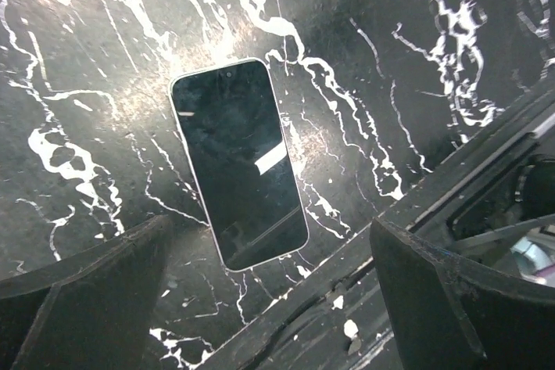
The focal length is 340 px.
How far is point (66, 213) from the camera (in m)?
0.223
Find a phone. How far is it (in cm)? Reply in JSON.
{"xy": [222, 98], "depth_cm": 23.2}
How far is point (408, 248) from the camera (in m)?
0.109
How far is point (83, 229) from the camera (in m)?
0.227
